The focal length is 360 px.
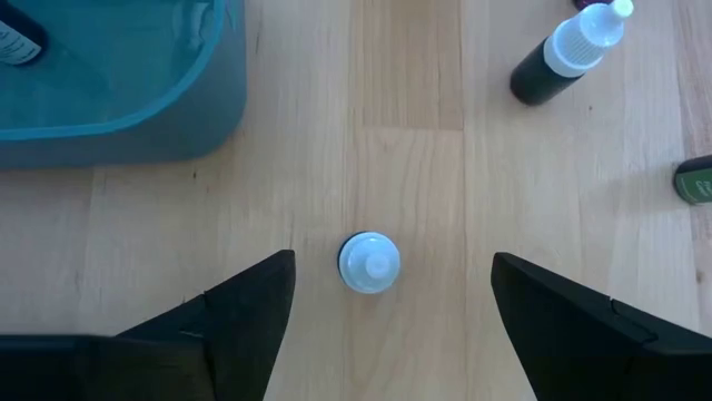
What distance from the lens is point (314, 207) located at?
13.6 cm

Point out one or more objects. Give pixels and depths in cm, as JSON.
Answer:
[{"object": "dropper bottle", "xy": [367, 264], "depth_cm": 9.4}]

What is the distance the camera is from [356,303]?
0.437ft

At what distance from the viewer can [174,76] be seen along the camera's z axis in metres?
0.137

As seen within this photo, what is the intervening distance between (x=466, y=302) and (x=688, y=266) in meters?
0.093

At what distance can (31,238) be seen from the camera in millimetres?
128

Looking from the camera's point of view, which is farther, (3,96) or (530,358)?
(3,96)

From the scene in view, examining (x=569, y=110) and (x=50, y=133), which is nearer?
(x=50, y=133)

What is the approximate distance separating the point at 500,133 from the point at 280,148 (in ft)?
0.287

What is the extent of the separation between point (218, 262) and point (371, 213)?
5.9cm

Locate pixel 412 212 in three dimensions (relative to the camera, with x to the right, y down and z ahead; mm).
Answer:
(20, 3, 139)

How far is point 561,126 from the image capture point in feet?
0.482

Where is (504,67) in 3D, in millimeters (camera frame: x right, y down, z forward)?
(60, -57, 148)

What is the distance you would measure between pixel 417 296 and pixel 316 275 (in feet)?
0.127

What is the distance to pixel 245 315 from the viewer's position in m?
0.072

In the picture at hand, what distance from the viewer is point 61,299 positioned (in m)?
0.127

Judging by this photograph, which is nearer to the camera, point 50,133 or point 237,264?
point 50,133

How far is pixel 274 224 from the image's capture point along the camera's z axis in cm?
13.5
